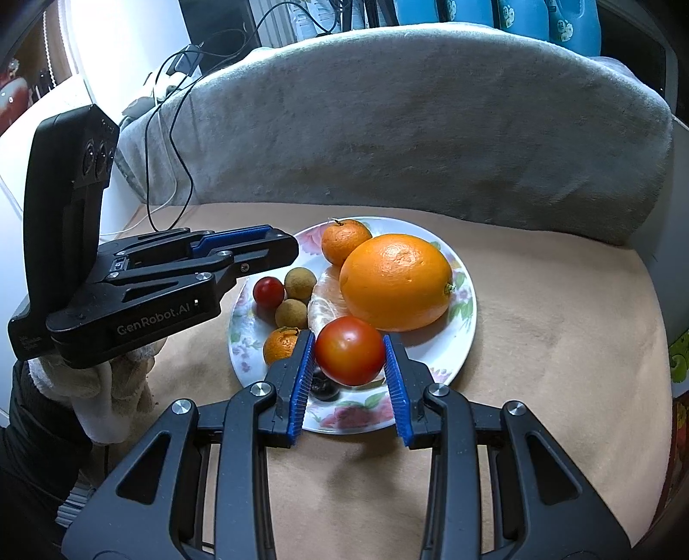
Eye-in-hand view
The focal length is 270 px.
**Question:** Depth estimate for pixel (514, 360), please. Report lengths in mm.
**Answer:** I'd say 151 mm.

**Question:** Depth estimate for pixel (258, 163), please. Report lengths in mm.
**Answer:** I'd say 289 mm.

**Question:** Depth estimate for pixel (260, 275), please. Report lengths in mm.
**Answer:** I'd say 219 mm.

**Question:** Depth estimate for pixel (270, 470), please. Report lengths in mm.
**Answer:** I'd say 135 mm.

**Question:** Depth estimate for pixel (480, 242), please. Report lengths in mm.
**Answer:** I'd say 229 mm.

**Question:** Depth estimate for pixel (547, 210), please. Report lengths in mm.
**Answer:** I'd say 199 mm.

